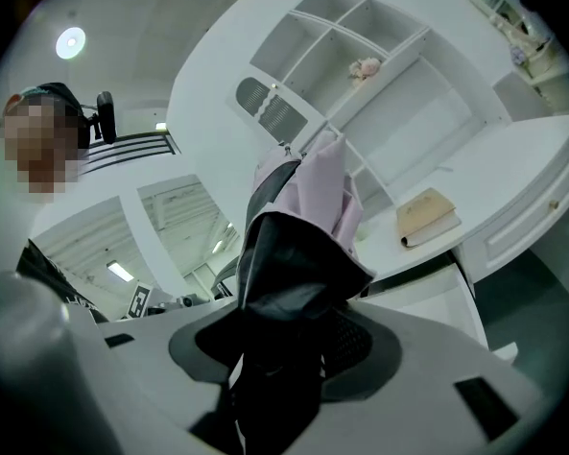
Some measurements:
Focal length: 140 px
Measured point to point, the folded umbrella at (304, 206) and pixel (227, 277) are 34.3 inches apart.
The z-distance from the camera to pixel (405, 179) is 26.4 inches.
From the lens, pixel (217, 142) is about 52.9 inches away.
